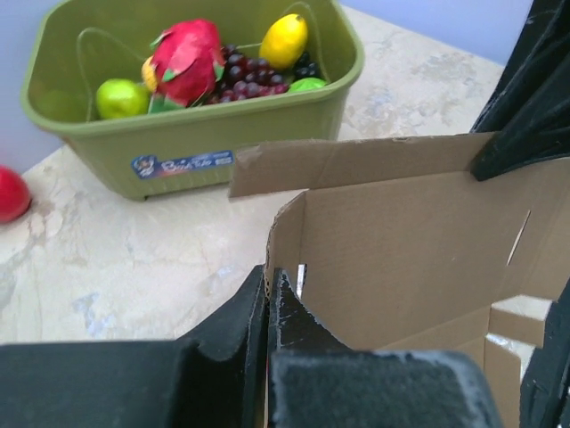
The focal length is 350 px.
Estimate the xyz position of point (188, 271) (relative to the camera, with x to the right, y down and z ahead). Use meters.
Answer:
(-0.130, 0.069, 0.439)

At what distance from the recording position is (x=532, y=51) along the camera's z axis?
155mm

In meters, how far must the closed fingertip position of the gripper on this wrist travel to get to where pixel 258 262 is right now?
0.30

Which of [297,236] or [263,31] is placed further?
[263,31]

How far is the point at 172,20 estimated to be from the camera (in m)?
0.52

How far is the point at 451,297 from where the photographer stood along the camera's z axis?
0.25m

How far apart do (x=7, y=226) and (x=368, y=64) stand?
63.9cm

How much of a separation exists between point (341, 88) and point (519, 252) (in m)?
0.23

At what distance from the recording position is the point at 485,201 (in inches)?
8.56

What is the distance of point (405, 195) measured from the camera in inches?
7.24

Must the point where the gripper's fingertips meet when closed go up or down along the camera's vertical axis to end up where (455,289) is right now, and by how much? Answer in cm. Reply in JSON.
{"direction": "down", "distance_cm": 2.8}

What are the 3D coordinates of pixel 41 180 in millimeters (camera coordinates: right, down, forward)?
(-374, -54, 515)

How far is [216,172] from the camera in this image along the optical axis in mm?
455

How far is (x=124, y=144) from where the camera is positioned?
373 millimetres

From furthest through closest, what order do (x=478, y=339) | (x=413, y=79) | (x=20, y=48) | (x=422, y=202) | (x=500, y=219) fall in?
(x=413, y=79) → (x=20, y=48) → (x=478, y=339) → (x=500, y=219) → (x=422, y=202)

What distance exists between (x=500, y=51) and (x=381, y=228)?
0.68 m

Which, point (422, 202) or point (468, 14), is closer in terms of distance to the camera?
point (422, 202)

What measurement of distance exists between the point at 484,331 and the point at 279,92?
40.2cm

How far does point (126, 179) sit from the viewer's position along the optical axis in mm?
430

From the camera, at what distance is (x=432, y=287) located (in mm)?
234

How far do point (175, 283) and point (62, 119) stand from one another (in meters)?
0.25

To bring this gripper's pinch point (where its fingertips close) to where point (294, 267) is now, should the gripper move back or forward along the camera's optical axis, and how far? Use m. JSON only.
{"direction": "forward", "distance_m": 0.023}

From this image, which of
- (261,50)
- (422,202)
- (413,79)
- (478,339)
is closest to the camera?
(422,202)

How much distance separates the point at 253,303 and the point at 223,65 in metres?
0.47

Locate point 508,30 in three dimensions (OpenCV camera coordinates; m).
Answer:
(0.406, -0.346, 0.639)

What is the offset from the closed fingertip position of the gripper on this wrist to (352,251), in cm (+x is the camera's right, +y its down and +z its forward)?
(4.2, -0.5, 4.1)

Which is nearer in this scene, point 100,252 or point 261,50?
point 100,252
